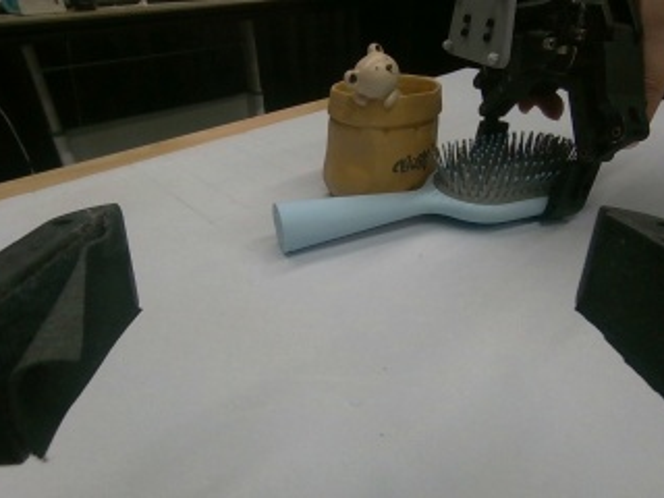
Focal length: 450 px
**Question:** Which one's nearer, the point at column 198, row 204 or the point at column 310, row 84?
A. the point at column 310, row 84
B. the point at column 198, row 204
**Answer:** B.

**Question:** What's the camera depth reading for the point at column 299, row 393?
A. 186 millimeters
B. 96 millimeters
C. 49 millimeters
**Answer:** A.

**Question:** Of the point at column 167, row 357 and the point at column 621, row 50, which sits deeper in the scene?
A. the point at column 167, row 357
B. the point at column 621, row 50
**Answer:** B.

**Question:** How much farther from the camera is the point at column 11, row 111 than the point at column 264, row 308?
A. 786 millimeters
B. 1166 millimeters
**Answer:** B.

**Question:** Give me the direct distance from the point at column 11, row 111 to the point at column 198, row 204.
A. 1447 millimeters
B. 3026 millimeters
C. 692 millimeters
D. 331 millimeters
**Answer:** A.

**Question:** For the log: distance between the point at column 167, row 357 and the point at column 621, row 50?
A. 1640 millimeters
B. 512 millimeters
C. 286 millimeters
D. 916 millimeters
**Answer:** C.

